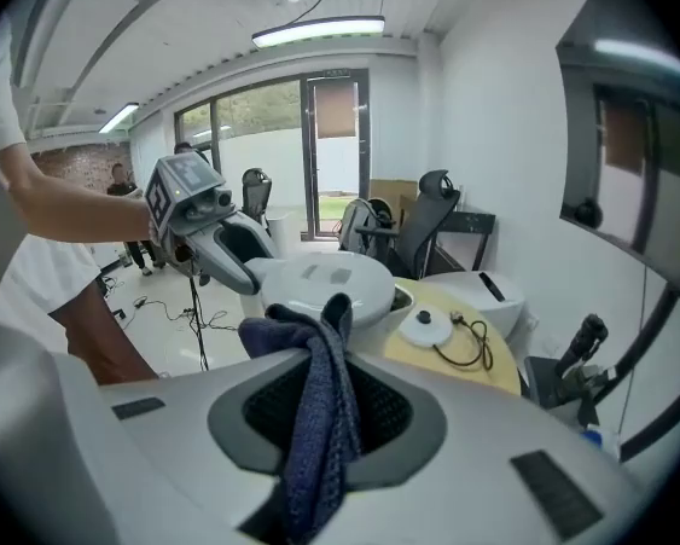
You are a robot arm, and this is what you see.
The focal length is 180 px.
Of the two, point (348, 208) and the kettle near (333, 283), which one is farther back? point (348, 208)
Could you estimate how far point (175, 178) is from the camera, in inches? 5.3 inches
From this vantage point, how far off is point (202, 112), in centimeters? 191.8 centimeters
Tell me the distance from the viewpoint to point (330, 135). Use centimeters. 216.8 centimeters
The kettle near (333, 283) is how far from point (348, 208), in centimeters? 104.0 centimeters
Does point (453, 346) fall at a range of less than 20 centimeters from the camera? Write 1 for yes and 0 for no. 0
